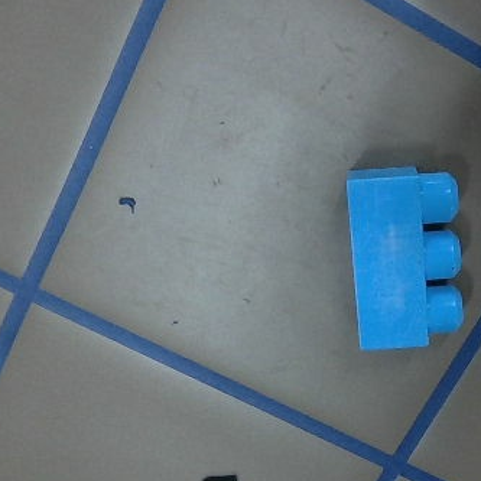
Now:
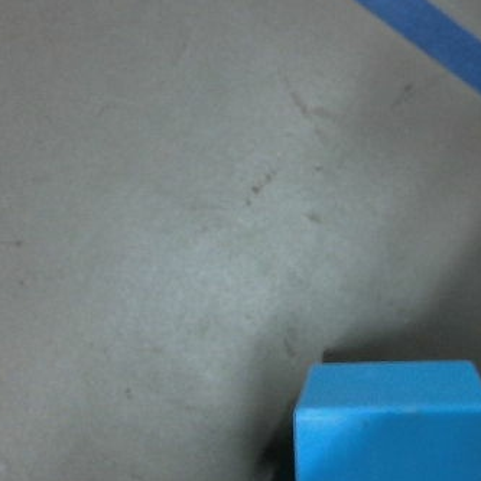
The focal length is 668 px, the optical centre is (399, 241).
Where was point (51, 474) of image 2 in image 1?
[249, 222]
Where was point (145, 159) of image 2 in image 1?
[273, 79]
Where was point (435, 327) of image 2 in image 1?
[409, 141]
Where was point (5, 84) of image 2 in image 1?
[209, 52]
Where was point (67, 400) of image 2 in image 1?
[252, 189]
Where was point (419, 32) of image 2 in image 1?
[387, 7]
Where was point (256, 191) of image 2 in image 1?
[323, 88]
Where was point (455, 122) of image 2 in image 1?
[408, 46]
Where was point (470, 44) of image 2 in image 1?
[411, 9]
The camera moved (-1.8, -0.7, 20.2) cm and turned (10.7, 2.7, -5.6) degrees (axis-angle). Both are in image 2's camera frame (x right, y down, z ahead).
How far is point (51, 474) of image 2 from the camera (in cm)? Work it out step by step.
Match in image 1: (249, 222)
Lens distortion: small
Without the rotation = (249, 222) rotated by (-10.7, -2.7, 5.6) degrees = (210, 331)
Disparity in x = 210 − 51 = 159 px
Pixels from centre = 210 − 399 = -189 px
Depth = (focal length × move right − pixels from centre × move ahead) / disparity = (668 × (-1.8) − (-189) × 20.2) / 159 = (-1202.4 − (-3817.8)) / 159 = 2615.4 / 159 = 16.4 cm
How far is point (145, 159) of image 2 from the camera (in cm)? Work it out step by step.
Match in image 1: (273, 79)
Lens distortion: small
Without the rotation = (273, 79) rotated by (-10.7, -2.7, 5.6) degrees = (254, 193)
Disparity in x = 254 − 145 = 109 px
Pixels from centre = 254 − 399 = -145 px
Depth = (focal length × move right − pixels from centre × move ahead) / disparity = (668 × (-1.8) − (-145) × 20.2) / 109 = (-1202.4 − (-2929)) / 109 = 1726.6 / 109 = 15.8 cm
